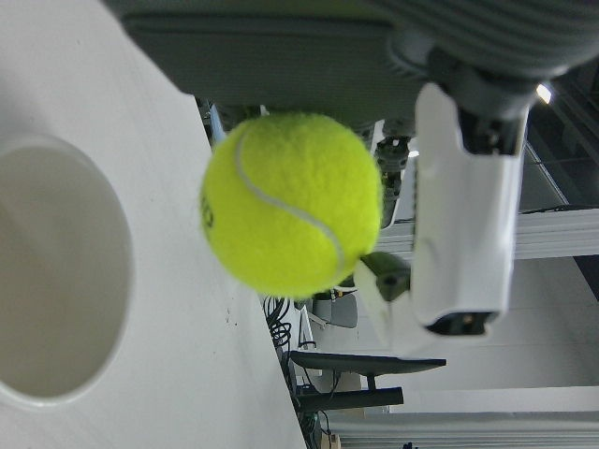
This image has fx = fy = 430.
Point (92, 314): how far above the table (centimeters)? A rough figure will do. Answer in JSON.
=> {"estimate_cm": 7}
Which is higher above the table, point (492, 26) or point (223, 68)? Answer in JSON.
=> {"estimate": "point (492, 26)"}
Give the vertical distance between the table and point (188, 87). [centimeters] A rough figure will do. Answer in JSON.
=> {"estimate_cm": 16}
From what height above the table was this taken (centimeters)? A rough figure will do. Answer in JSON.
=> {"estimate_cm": 20}
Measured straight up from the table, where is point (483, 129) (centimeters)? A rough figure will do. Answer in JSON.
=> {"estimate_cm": 22}
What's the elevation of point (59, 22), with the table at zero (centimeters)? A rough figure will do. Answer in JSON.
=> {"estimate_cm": 0}
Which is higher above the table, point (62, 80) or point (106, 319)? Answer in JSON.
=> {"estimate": "point (106, 319)"}
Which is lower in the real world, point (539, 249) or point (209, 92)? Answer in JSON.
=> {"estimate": "point (209, 92)"}
